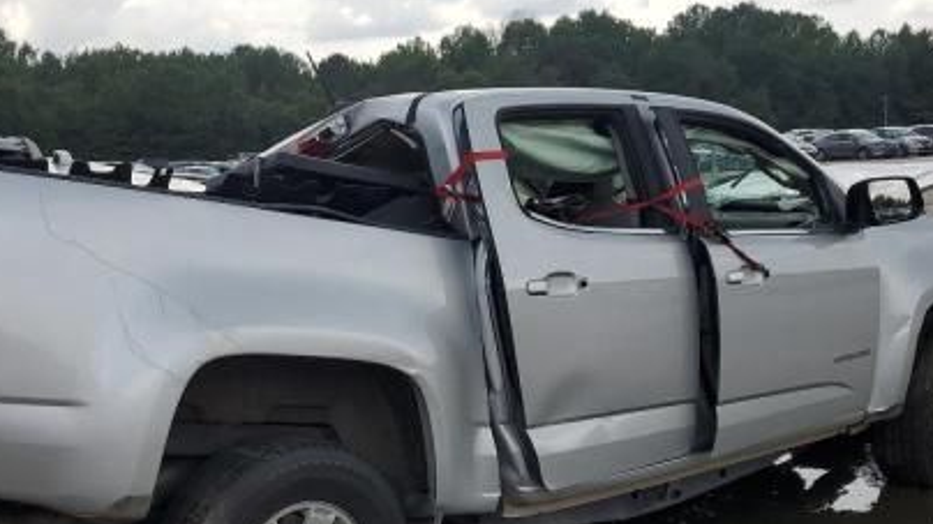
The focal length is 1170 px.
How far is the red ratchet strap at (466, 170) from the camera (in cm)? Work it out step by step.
Endpoints: (500, 147), (447, 200)
Real span ≈ 23.1 cm
Span in pixels = √((500 - 447)² + (200 - 147)²) = 75 px
Distance = focal length · real span / span in pixels = 1170 · 23.1 / 75 = 360.4 cm
